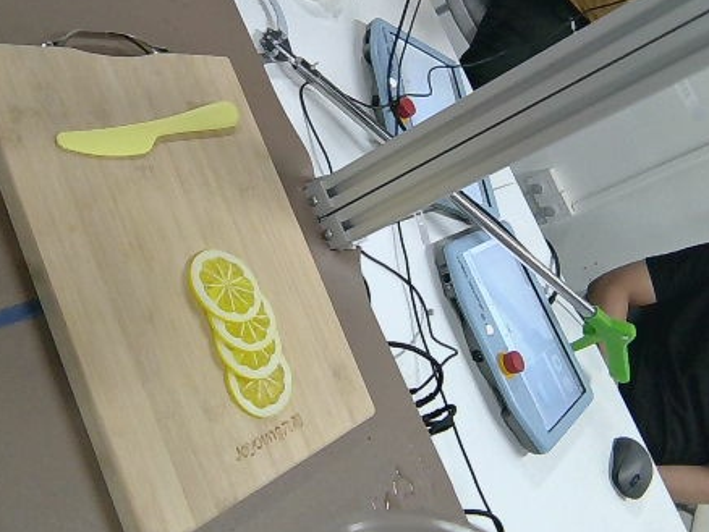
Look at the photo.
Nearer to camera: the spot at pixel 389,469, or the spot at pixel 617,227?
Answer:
the spot at pixel 389,469
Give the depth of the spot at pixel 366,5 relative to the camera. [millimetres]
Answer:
roughly 1132 mm
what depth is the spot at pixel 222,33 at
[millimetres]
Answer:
roughly 671 mm
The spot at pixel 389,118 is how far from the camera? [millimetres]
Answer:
roughly 996 mm
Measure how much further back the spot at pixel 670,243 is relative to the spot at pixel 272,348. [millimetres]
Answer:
roughly 1825 mm
